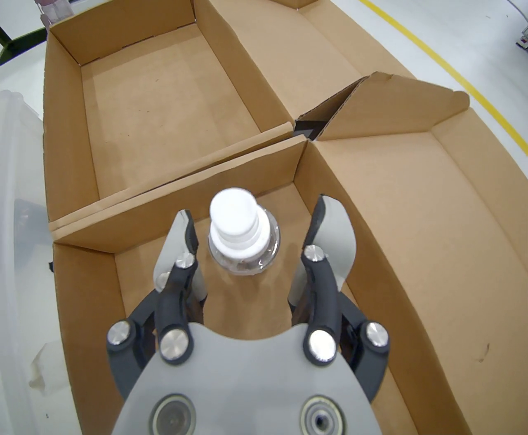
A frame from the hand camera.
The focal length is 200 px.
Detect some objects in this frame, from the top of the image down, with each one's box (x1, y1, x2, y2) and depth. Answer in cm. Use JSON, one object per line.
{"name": "brown cardboard box", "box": [44, 0, 293, 230], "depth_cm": 26.3}
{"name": "brown cardboard box", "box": [54, 73, 528, 434], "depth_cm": 16.5}

